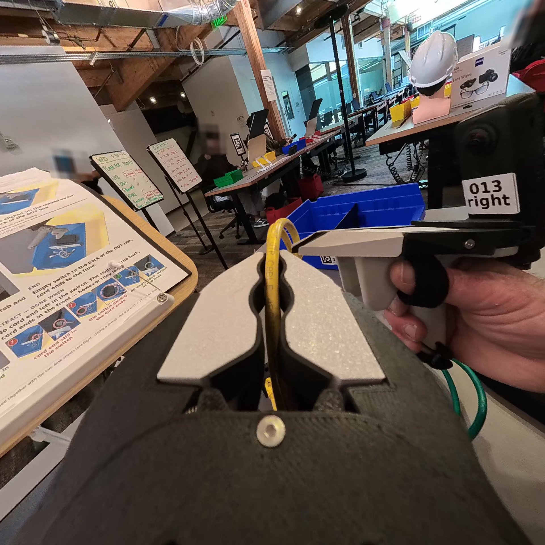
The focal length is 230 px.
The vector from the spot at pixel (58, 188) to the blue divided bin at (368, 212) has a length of 62.5 cm.
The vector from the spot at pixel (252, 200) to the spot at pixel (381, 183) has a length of 172.1 cm.
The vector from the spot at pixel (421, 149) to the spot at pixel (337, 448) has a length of 409.1 cm.
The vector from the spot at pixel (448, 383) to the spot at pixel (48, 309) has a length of 45.9 cm.
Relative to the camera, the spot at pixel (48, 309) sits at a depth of 26.1 cm.
